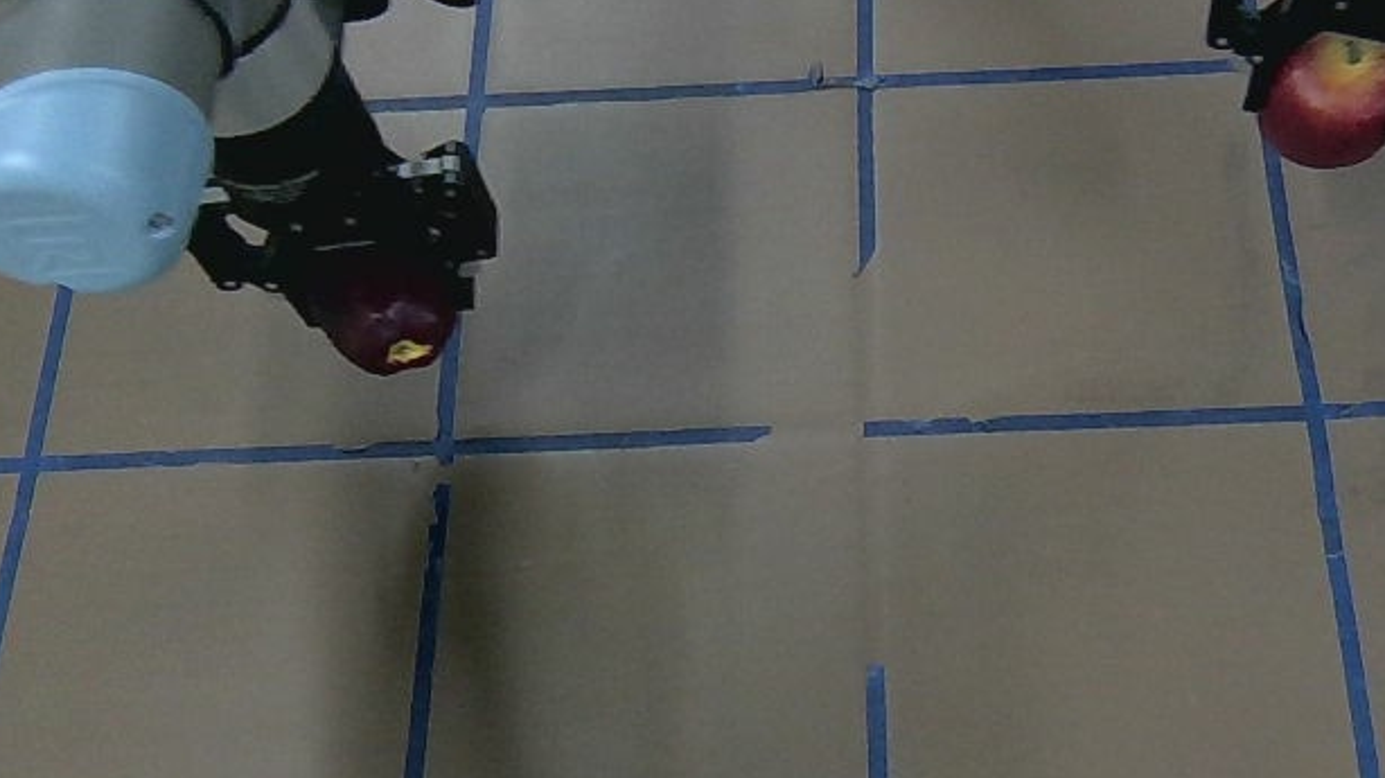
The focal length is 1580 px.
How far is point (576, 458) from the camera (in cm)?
88.7
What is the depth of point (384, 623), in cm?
85.2
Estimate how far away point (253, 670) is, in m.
0.84
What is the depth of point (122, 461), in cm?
90.3
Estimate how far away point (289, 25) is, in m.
0.63
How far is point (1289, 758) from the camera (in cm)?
79.7
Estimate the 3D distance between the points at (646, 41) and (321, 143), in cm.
36.6
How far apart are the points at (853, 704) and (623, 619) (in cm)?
13.1
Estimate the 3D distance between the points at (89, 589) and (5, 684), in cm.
6.4
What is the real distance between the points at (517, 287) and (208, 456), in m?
0.20
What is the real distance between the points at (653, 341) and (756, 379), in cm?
6.6
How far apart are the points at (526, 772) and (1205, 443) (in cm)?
40.5
